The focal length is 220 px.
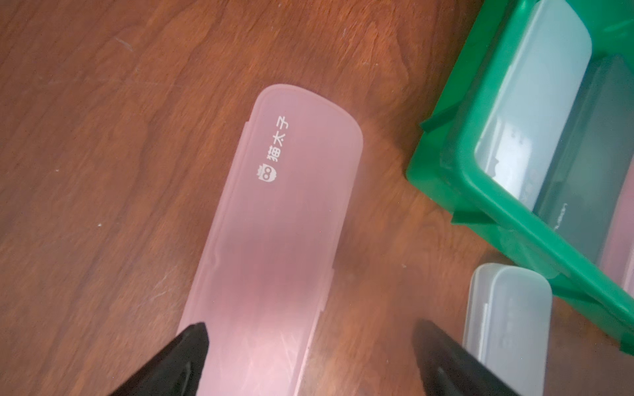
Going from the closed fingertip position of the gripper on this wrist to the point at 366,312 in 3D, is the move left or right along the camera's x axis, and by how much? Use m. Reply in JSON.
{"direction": "right", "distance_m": 0.039}

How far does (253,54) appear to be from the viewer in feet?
0.487

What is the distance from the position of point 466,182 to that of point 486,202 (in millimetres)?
15

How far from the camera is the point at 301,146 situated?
0.137 m

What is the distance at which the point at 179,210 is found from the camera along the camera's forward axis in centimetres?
13.4

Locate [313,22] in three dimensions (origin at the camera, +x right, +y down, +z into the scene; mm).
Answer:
(1, -123, 160)

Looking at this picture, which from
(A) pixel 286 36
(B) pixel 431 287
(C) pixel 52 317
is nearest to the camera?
(C) pixel 52 317

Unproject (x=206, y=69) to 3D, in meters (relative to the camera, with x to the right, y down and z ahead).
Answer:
(-0.067, -0.080, 0.141)

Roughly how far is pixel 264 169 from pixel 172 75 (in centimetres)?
8.0

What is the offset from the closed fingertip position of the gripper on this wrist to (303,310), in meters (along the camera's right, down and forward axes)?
(-0.005, 0.010, 0.040)

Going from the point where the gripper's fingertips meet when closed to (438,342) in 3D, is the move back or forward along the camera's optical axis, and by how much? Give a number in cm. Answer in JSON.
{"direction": "back", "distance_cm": 1.7}

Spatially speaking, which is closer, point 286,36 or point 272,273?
point 272,273

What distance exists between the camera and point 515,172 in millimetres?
178

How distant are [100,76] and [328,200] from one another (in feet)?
0.485

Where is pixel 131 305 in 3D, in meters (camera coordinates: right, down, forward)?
(-0.103, 0.054, 0.126)

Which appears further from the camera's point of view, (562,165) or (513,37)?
(562,165)

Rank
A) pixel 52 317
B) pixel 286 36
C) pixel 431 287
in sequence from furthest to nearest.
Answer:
pixel 431 287, pixel 286 36, pixel 52 317

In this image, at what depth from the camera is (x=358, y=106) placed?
0.167m

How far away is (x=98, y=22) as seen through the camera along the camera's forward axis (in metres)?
0.127

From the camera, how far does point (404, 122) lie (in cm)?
17.7

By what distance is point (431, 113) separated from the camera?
18.4 cm

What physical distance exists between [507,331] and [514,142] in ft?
0.481

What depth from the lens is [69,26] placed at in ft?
0.406

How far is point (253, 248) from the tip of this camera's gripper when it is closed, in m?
0.054

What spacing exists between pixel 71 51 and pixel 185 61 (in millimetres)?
57

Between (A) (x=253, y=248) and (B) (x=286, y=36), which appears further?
(B) (x=286, y=36)

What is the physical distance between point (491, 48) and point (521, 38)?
16 millimetres
